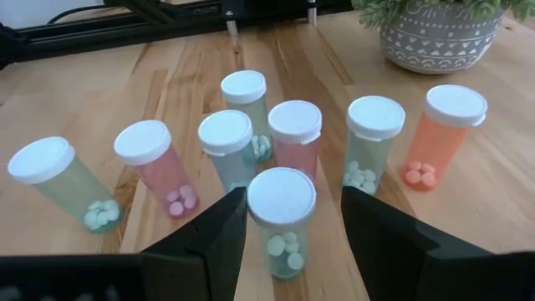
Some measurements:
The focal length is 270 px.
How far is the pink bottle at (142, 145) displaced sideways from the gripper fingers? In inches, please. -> 2.9 in to the left
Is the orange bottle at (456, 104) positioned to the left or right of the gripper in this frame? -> right
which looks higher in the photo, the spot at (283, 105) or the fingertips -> the spot at (283, 105)
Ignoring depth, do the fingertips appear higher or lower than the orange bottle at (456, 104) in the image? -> lower
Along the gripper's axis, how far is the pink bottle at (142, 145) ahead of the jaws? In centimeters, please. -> 2.8 cm
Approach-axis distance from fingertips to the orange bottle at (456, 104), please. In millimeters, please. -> 33 mm
